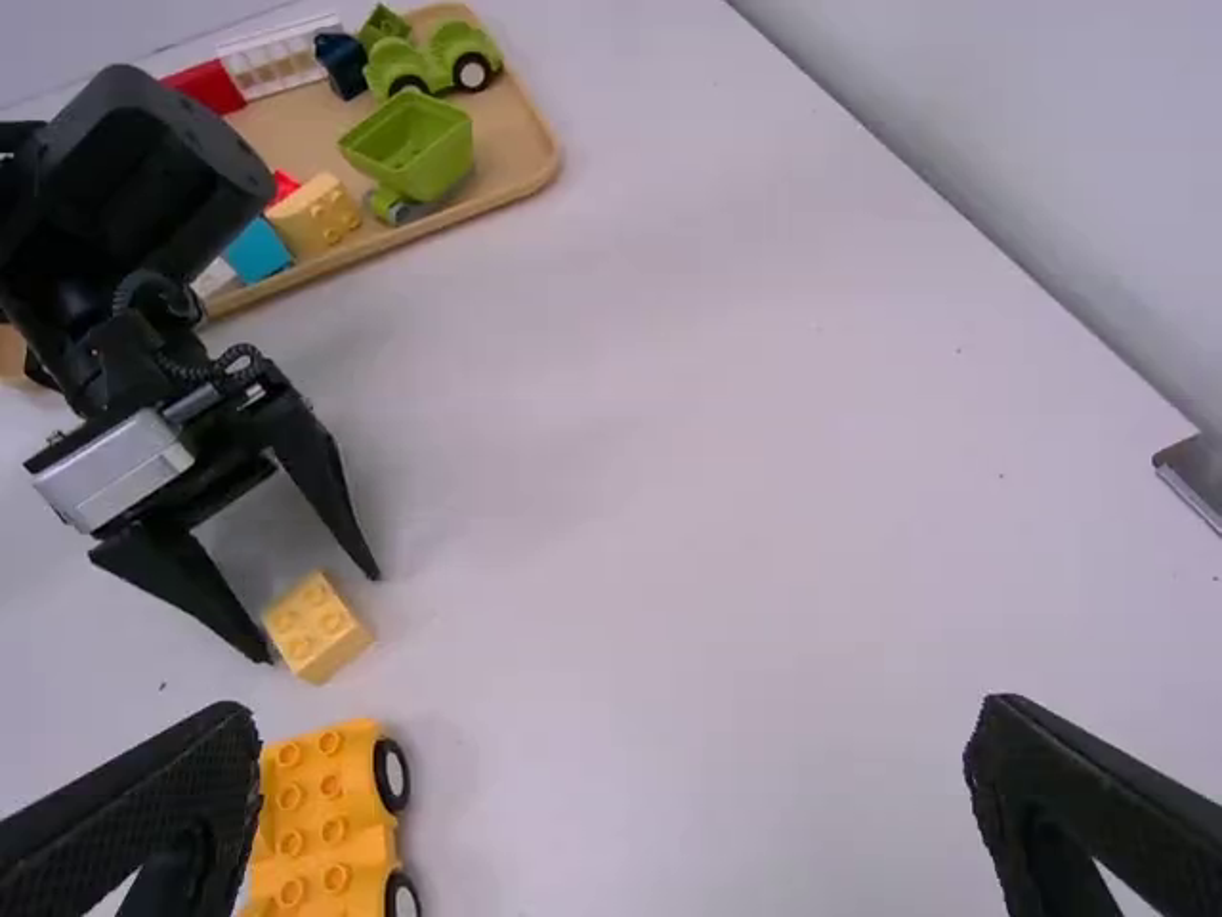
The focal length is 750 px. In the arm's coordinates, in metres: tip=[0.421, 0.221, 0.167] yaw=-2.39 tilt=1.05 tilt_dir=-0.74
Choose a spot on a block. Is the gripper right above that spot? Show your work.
Block: at (316, 631)
Going straight down, the gripper lands at: (700, 889)
Offset right in the picture ≈ -0.155 m
Offset up in the picture ≈ 0.097 m
Picture right, in the arm's axes = (cos(yaw), sin(yaw)) = (cos(-2.39), sin(-2.39)) = (-0.731, -0.683)
Picture up, in the arm's axes = (-sin(yaw), cos(yaw)) = (0.683, -0.731)
Move = offset right · picture right + offset up · picture up = -0.155 · (-0.731, -0.683) + 0.097 · (0.683, -0.731) = (0.180, 0.035) m
Target = tip + move = (0.421, 0.221) + (0.180, 0.035) = (0.601, 0.256) m
Distance to move = √(0.180² + 0.035²) = 0.183 m
Lined up (within 0.02 m)? 0.183 ≥ 0.02, so no
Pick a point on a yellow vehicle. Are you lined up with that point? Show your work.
Yellow vehicle: at (337, 784)
Going straight down, the gripper lands at: (700, 889)
Offset right in the picture ≈ -0.131 m
Offset up in the picture ≈ 0.034 m
Picture right, in the arm's axes = (cos(yaw), sin(yaw)) = (cos(-2.39), sin(-2.39)) = (-0.731, -0.683)
Picture up, in the arm's axes = (-sin(yaw), cos(yaw)) = (0.683, -0.731)
Move = offset right · picture right + offset up · picture up = -0.131 · (-0.731, -0.683) + 0.034 · (0.683, -0.731) = (0.119, 0.065) m
Target = tip + move = (0.421, 0.221) + (0.119, 0.065) = (0.540, 0.286) m
Distance to move = √(0.119² + 0.065²) = 0.136 m
Lined up (within 0.02 m)? 0.136 ≥ 0.02, so no
